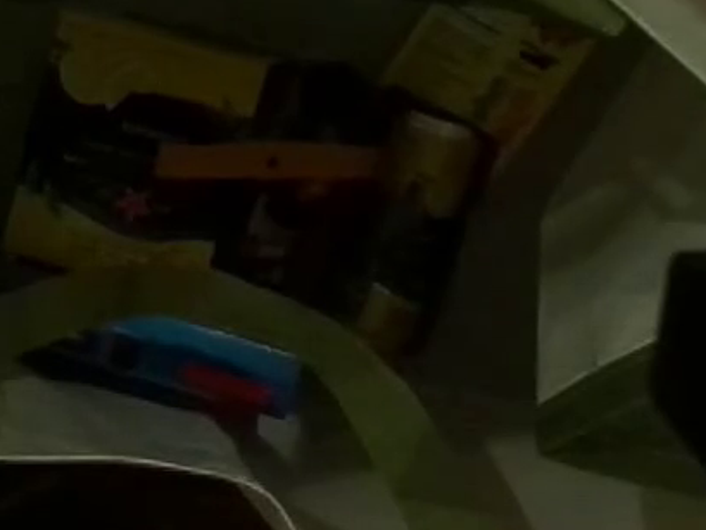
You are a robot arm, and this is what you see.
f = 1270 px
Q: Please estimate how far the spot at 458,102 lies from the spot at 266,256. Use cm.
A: about 14.9 cm
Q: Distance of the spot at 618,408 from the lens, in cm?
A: about 47.4 cm
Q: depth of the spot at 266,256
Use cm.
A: about 78.2 cm
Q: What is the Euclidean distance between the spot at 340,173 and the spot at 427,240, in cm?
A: about 6.4 cm
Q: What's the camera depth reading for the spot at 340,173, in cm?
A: about 75.2 cm
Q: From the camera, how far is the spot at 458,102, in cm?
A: about 79.5 cm
